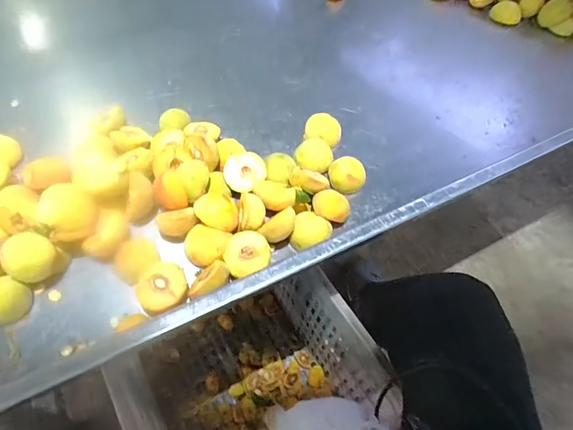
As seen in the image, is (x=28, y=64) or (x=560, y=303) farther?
(x=560, y=303)

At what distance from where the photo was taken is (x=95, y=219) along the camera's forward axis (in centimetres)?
48.1

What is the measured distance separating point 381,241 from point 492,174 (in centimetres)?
46.5

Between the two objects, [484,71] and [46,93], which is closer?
[46,93]

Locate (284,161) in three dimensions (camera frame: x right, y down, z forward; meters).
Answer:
(-0.004, -0.081, 0.583)

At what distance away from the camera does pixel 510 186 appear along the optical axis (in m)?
1.15

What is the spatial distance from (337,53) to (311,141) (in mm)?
269

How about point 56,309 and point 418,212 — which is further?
point 418,212

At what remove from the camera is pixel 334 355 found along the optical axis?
733mm

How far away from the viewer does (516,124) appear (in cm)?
71.2

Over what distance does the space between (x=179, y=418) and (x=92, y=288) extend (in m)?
0.41

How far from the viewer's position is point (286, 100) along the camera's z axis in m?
0.72

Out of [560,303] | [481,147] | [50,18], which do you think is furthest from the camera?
[560,303]

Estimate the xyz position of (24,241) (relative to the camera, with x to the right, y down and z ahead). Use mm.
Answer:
(-308, 31, 431)

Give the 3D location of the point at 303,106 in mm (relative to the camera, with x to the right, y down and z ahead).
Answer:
(30, -198, 698)

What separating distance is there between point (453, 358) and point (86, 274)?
1.542ft

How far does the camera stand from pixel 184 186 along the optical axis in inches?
20.88

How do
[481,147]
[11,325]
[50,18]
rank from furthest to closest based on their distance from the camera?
[50,18]
[481,147]
[11,325]

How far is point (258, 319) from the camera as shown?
2.826 feet

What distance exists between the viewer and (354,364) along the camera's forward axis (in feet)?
2.17

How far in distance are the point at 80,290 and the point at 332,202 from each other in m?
0.35

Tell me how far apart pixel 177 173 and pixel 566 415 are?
2.958ft

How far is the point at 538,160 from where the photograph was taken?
47.24 inches
